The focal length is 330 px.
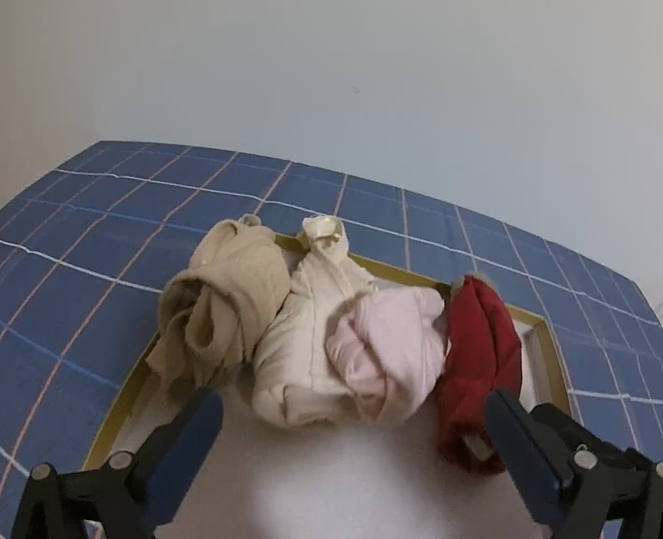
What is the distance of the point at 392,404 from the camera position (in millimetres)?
149

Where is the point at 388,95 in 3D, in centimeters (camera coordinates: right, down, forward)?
(7.7, -24.9, 41.6)

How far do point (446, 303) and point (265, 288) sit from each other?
0.159 m

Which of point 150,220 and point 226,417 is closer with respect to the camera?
point 226,417

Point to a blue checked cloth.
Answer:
(39, 276)

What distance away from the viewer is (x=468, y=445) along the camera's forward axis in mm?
160

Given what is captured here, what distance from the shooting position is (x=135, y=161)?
42.4 centimetres

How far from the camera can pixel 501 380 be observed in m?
0.170

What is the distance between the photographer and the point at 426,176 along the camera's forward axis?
482 millimetres

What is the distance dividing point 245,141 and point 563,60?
0.509 m

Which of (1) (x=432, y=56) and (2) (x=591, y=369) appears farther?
(1) (x=432, y=56)

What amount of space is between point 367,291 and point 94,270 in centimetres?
25.2

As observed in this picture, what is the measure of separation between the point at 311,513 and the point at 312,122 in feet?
1.556

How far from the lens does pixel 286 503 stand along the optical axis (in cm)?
14.9

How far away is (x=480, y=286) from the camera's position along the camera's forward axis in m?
0.239

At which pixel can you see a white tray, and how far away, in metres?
(340, 501), 0.155 metres

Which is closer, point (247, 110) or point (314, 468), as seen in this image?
point (314, 468)

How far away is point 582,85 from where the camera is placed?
0.323 metres

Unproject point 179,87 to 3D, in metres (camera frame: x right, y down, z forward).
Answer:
(-0.254, -0.303, 0.441)
